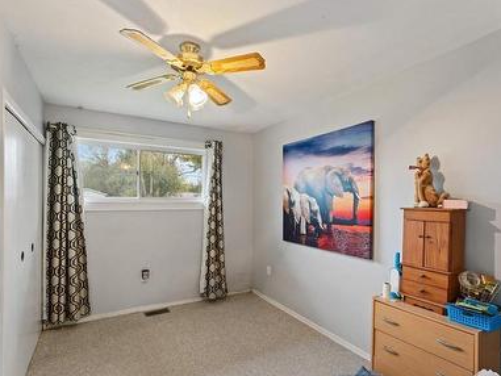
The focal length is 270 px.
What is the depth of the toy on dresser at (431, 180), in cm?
178.4
